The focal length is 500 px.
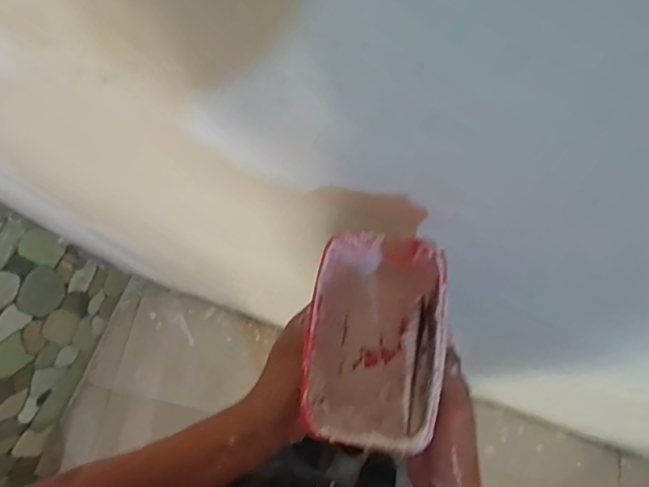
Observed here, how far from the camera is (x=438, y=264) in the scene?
38.1cm

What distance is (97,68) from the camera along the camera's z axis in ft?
1.367

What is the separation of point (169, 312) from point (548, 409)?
140.5 centimetres

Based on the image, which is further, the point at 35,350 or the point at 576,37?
the point at 35,350

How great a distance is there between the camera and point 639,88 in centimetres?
65.8

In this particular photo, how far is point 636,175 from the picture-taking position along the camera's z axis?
675 mm

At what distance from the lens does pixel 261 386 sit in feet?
1.394

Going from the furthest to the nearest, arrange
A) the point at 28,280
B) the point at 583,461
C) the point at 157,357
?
the point at 157,357, the point at 583,461, the point at 28,280

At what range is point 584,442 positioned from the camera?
1.647m

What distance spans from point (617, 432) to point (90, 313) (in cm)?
182.4

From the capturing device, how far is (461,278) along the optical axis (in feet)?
2.757

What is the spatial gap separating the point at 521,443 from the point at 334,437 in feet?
5.273

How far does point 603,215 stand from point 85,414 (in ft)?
5.996

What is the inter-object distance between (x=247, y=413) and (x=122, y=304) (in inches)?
68.04

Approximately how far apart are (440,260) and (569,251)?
1.467ft

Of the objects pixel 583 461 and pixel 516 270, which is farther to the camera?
pixel 583 461

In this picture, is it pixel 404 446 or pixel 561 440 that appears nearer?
pixel 404 446

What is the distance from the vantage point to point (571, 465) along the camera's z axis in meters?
1.672

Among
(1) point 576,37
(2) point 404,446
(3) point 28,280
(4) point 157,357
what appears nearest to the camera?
(2) point 404,446

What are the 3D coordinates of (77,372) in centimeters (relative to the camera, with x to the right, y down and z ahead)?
(-91.5, 48.1, 185.9)

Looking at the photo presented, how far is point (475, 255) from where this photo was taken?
82.1 centimetres

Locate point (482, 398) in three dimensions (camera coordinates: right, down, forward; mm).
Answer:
(550, 541, 1745)

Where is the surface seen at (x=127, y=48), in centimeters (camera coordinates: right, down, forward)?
(-14.8, -14.6, 37.5)
